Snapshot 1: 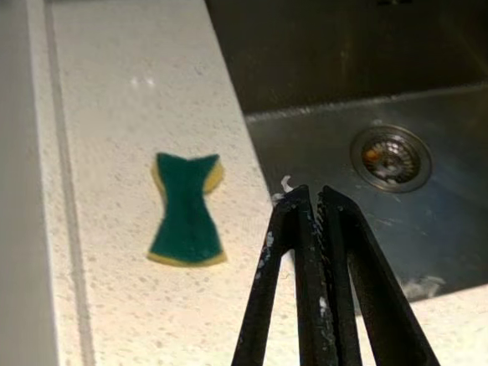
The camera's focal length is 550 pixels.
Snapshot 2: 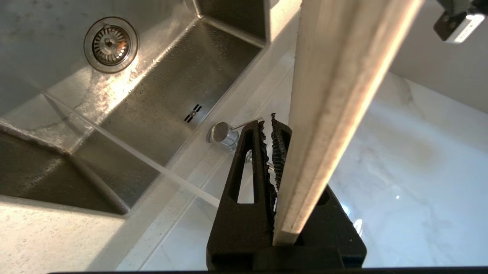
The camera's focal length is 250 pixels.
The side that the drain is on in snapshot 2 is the left.
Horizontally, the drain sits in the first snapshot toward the right.
